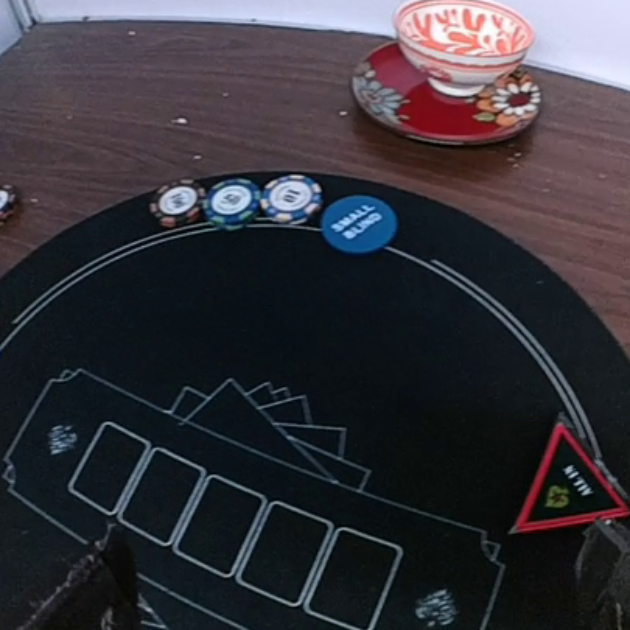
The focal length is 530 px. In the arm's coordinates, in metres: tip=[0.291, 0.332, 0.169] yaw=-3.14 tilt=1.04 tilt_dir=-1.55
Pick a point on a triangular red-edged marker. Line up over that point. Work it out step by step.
Triangular red-edged marker: pixel (573, 493)
Where the gripper would land: (376, 594)
Error right in the image ≈ 0.101 m
Error up in the image ≈ 0.043 m
Image right, in the arm's axes = (cos(yaw), sin(yaw)) = (cos(-3.14), sin(-3.14)) = (-1.000, -0.002)
Image up, in the arm's axes = (-sin(yaw), cos(yaw)) = (0.002, -1.000)
Move = error right * image right + error up * image up = 0.101 * (-1.000, -0.002) + 0.043 * (0.002, -1.000) = (-0.101, -0.043) m
New position = tip + move = (0.291, 0.332) + (-0.101, -0.043) = (0.190, 0.289) m
Length of the move = sqrt((-0.101)^2 + (-0.043)^2) = 0.110 m
Lined up before moving (within 0.02 m)? 0.110 >= 0.02, so no
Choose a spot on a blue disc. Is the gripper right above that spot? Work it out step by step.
Blue disc: pixel (358, 224)
Where the gripper would land: (376, 594)
Error right in the image ≈ -0.005 m
Error up in the image ≈ 0.221 m
Image right, in the arm's axes = (cos(yaw), sin(yaw)) = (cos(-3.14), sin(-3.14)) = (-1.000, -0.002)
Image up, in the arm's axes = (-sin(yaw), cos(yaw)) = (0.002, -1.000)
Move = error right * image right + error up * image up = -0.005 * (-1.000, -0.002) + 0.221 * (0.002, -1.000) = (0.005, -0.221) m
New position = tip + move = (0.291, 0.332) + (0.005, -0.221) = (0.296, 0.111) m
Length of the move = sqrt(0.005^2 + (-0.221)^2) = 0.221 m
Lined up (within 0.02 m)? 0.221 >= 0.02, so no
